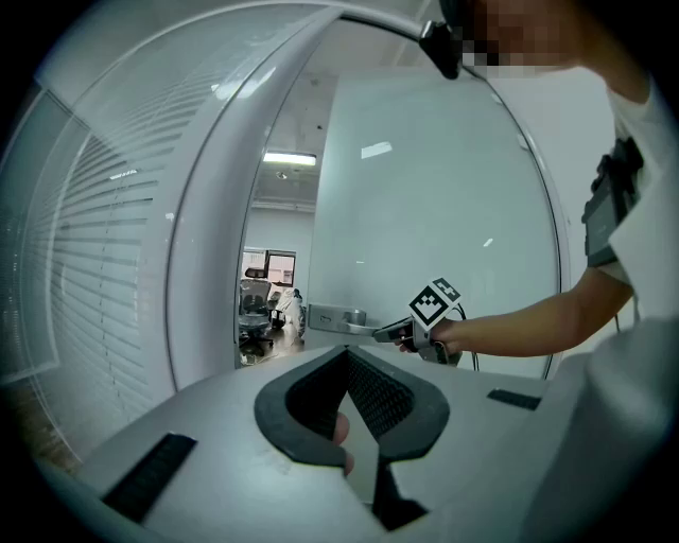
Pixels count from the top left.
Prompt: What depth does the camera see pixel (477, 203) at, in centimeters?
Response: ~42.3 centimeters.

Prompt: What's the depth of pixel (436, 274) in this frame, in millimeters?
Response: ~490 millimeters.

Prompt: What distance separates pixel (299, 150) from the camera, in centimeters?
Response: ~234.3 centimeters.

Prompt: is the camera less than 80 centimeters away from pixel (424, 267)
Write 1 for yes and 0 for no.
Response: 1

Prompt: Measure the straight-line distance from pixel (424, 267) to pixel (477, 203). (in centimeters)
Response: ~29.7 centimeters.

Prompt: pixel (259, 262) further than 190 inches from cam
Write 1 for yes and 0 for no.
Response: 0

